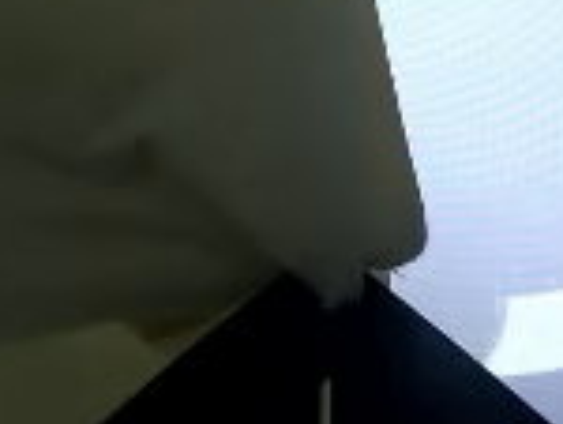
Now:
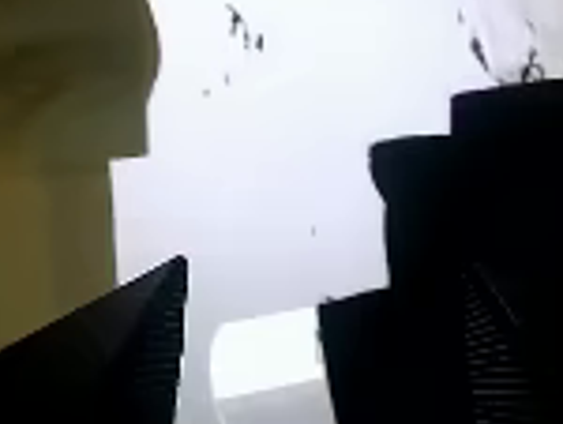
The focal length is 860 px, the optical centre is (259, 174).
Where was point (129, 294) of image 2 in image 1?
on the gripper
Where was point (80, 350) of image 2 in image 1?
on the gripper
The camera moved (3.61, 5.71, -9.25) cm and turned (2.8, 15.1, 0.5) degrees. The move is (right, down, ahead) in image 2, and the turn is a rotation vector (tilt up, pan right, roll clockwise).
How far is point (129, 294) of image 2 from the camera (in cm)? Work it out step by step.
Same point in image 1: it moves with the camera, so can't triangulate
Depth by eye ≈ 15.4 cm
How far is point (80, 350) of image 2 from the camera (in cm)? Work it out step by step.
Same point in image 1: it moves with the camera, so can't triangulate
Depth by eye ≈ 13.4 cm
